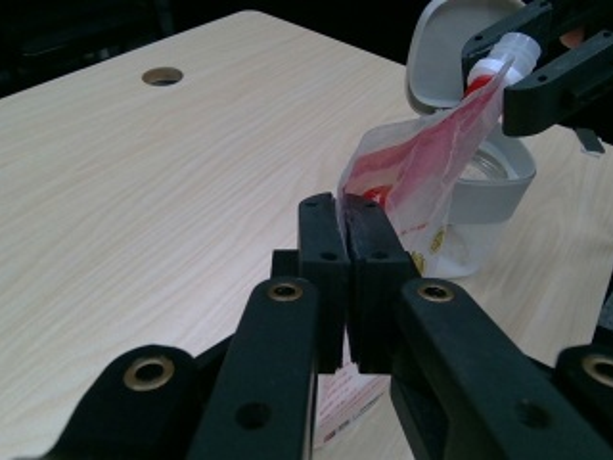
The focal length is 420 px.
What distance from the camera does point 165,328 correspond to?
282 millimetres

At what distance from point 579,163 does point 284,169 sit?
32.1 cm

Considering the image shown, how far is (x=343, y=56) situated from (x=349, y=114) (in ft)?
0.500

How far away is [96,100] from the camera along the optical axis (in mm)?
467

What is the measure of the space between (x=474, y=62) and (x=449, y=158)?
50 millimetres

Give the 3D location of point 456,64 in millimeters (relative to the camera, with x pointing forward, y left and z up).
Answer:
(288, -105, 115)

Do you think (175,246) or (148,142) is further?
(148,142)

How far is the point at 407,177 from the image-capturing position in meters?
0.125

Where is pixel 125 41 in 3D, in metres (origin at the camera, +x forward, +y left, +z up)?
(1.210, 0.527, 0.550)

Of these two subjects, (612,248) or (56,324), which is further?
(612,248)

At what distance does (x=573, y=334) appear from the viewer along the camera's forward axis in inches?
11.80

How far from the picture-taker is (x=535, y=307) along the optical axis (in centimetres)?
31.3

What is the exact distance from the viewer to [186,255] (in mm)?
326

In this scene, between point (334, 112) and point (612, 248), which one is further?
point (334, 112)

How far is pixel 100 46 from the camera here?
1136mm

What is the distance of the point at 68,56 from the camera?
1068mm

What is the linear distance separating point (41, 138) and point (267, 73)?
0.271 meters

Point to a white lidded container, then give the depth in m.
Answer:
[481, 183], 0.252 m
